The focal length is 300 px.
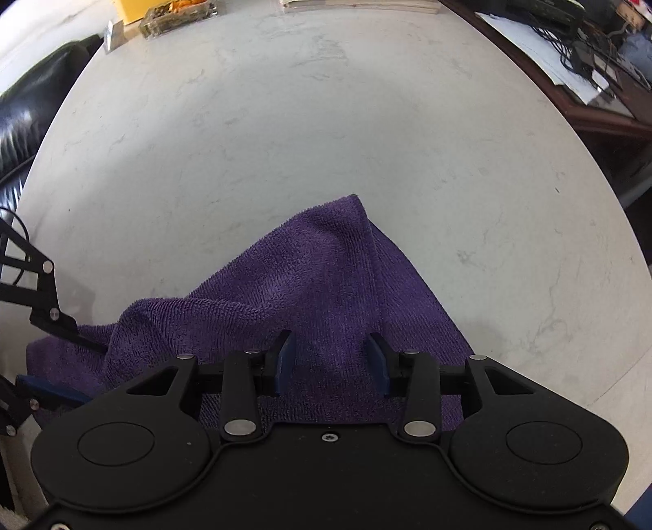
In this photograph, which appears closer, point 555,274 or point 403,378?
point 403,378

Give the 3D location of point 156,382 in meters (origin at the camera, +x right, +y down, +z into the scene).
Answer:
(-0.049, 0.032, 0.072)

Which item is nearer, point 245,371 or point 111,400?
point 111,400

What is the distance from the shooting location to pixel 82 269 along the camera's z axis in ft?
0.616

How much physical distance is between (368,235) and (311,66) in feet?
0.761

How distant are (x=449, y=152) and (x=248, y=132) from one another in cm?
17.0

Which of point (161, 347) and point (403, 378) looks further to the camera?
point (161, 347)

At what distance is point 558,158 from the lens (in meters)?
0.238

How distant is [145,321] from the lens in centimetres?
13.7

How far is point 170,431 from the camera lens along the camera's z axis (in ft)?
0.165

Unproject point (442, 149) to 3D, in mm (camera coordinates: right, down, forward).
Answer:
(95, -101, 231)

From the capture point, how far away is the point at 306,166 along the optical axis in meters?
0.220

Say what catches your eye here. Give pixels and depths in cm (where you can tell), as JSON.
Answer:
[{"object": "towel", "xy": [326, 285], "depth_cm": 15.2}, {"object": "black sofa", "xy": [24, 106]}]

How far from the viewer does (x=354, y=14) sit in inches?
13.30

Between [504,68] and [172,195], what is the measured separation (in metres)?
0.430

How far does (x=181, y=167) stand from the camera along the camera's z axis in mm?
221

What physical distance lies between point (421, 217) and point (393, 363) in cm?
13.7

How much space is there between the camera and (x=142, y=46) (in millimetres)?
331
